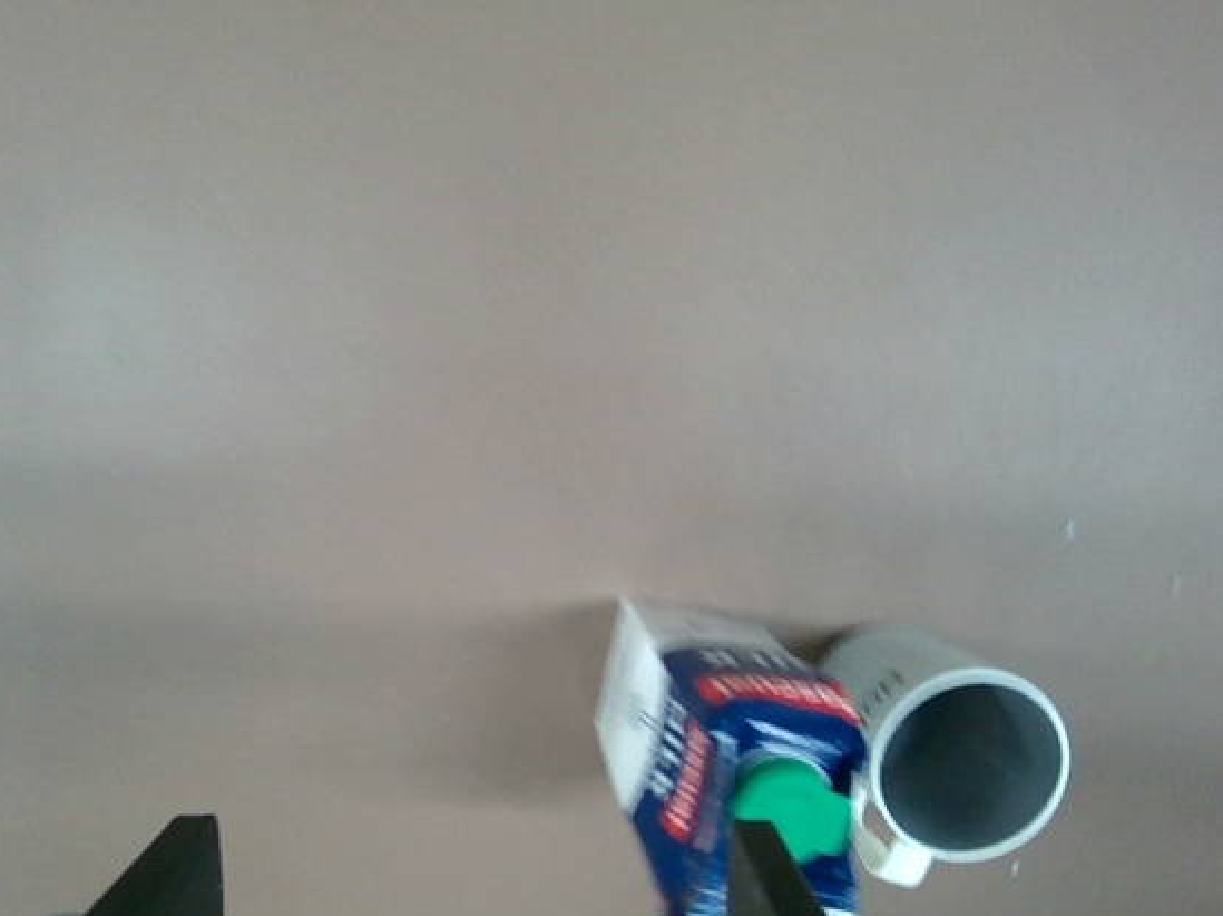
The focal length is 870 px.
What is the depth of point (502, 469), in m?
0.436
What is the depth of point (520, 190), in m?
0.417
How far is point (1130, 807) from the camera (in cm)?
45.5
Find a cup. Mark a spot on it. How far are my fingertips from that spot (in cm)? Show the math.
Where the fingertips would meet: at (474, 871), depth: about 16.4 cm
Cup: at (963, 778), depth: about 39.9 cm
Ahead = object depth - fingertip depth = 39.9 - 16.4 = 23.5 cm
Right of the fingertips: about 21.3 cm
Down from the fingertips: about 4.7 cm
Straight-line distance = sqrt(ahead^2 + right^2 + down^2) = sqrt(23.5^2 + 21.3^2 + 4.7^2) = 32.1 cm
